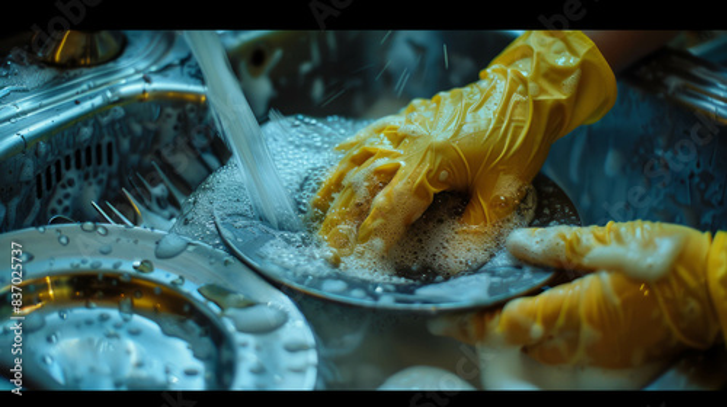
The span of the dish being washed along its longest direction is 249 millimeters.
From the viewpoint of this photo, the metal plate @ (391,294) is 571 millimeters away.
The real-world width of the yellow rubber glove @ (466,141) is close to 102 millimeters.
